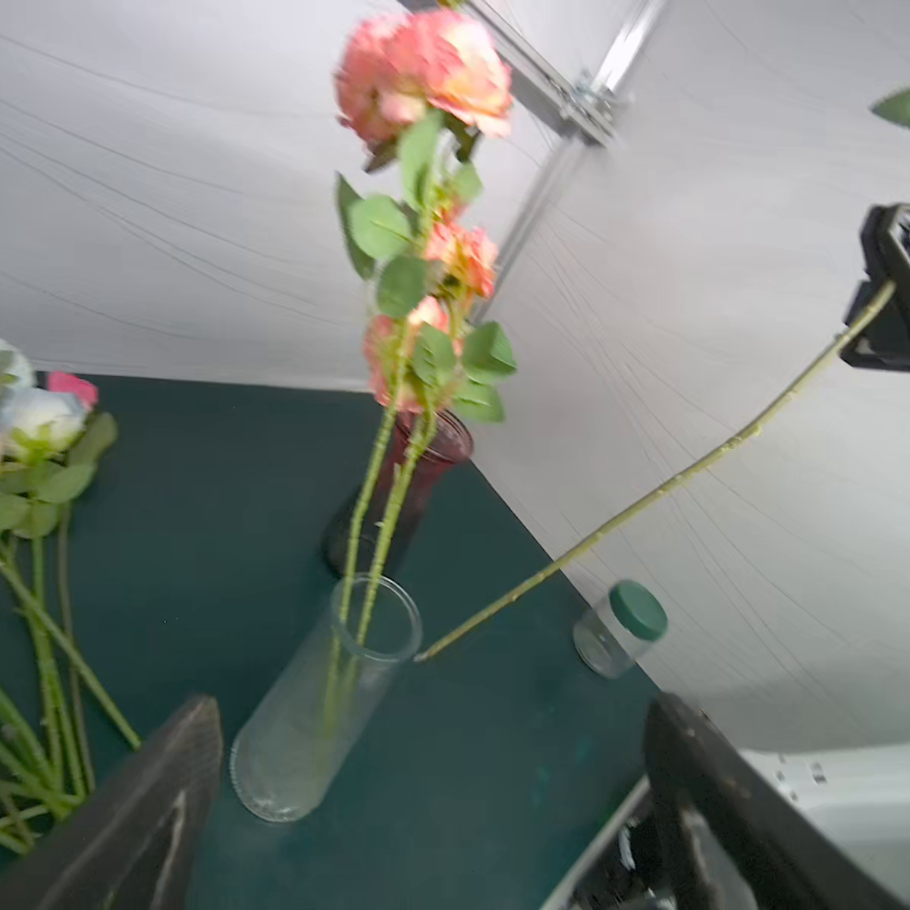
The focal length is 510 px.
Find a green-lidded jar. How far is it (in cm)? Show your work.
Pixel: (622, 627)
Edges: (585, 661), (653, 596)
Span in pixels = sqrt((653 - 585)^2 + (661 - 596)^2) = 94 px
Physical span: about 12.7 cm
Depth = focal length * physical span / span in pixels = 510 * 12.7 / 94 = 68.9 cm
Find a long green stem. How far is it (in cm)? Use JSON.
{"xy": [849, 333], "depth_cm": 27.0}
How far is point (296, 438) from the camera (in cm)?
77.1
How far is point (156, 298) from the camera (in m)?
0.67
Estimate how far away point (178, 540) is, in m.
0.55
